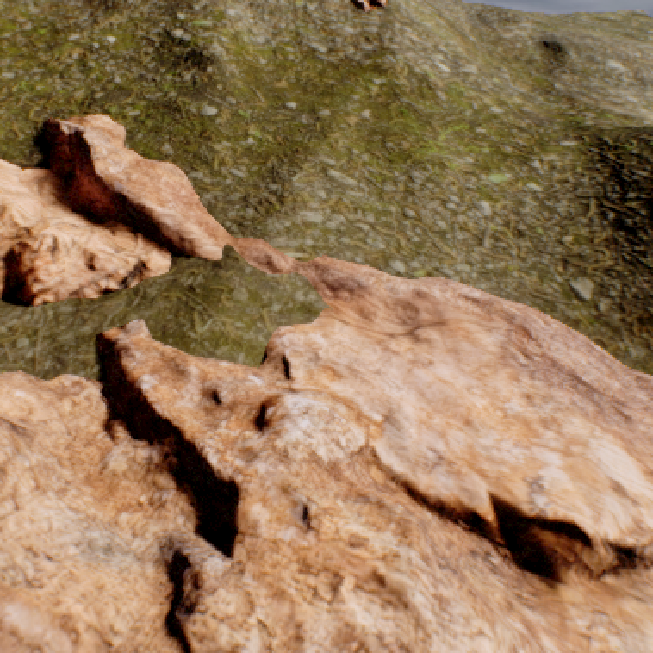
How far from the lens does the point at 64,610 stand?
13009 mm

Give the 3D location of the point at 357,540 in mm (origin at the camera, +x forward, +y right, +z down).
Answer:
(15822, 683, 5471)

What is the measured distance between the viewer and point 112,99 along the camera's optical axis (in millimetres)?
38480

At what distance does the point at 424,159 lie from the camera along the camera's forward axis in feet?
126

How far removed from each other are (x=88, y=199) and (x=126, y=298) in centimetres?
765

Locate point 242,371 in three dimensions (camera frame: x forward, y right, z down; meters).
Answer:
(22.91, -3.56, 1.71)

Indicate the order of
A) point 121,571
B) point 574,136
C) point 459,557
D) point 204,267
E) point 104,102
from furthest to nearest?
point 574,136, point 104,102, point 204,267, point 459,557, point 121,571

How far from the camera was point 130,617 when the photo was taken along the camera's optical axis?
13716 millimetres

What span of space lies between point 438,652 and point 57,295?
2139 centimetres

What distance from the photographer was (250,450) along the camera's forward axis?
1836 cm

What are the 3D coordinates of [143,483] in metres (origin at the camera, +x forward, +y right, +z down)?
(18.09, -5.96, 4.93)

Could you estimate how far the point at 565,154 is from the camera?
40.8 m

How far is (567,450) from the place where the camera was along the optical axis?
22.2 meters

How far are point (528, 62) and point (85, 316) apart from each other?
56159mm

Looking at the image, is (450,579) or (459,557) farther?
(459,557)

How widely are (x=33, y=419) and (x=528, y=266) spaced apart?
2685cm

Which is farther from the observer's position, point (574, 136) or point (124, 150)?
point (574, 136)

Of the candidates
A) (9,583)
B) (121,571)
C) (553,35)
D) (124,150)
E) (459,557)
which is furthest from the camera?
(553,35)

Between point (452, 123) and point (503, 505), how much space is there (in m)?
32.2

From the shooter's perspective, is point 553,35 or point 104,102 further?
point 553,35

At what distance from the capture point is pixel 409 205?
114 feet

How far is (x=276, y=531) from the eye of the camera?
52.0 ft

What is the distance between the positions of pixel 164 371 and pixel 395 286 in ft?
41.7
